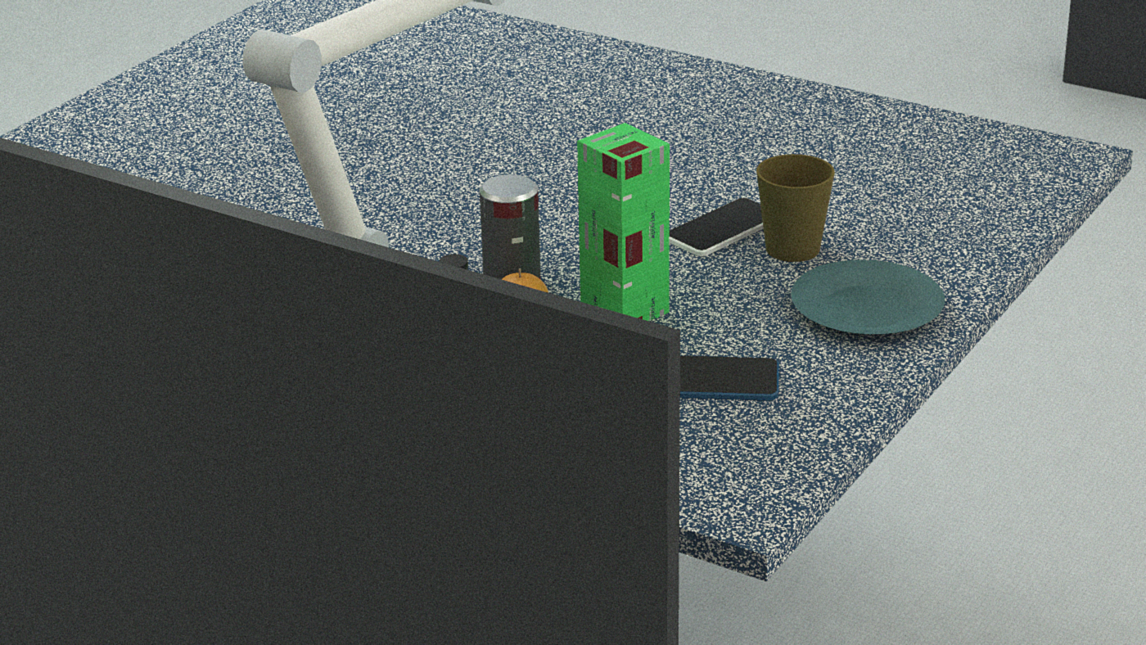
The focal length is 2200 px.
### Distance of the can at (510, 226) from the lens? Answer in a sentence.
It's about 246 cm away.

### What is the Euclidean distance between the phone at (728, 378) and the can at (510, 226)? Tell me briefly.
About 32 cm apart.

### Which is further off, the plate at (868, 296) or the surface at (670, 461)? Tell me briefly.
Farther: the plate at (868, 296)

### At what distance from the camera does the phone at (728, 378) appear? Tell me briefly.
Around 232 cm.

### Range to the surface at (620, 214)? Tell me briefly.
About 235 cm.

### Please compute the straight-line distance between the surface at (620, 214) and the surface at (805, 159). Answer in a sentence.
The distance is about 32 cm.

### depth of the surface at (701, 382)
Answer in a sentence.
Its depth is about 231 cm.

### Is the surface at (703, 370) set back farther from the camera than the surface at (675, 189)? Yes or no?
no

